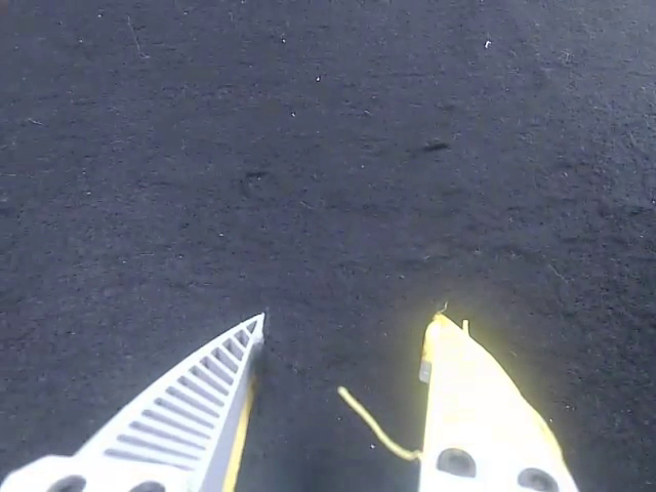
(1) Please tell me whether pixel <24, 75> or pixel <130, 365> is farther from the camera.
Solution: pixel <24, 75>
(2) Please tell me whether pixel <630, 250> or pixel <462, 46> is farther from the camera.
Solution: pixel <462, 46>
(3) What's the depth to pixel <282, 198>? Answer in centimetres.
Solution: 21
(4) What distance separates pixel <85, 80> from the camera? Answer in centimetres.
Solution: 23
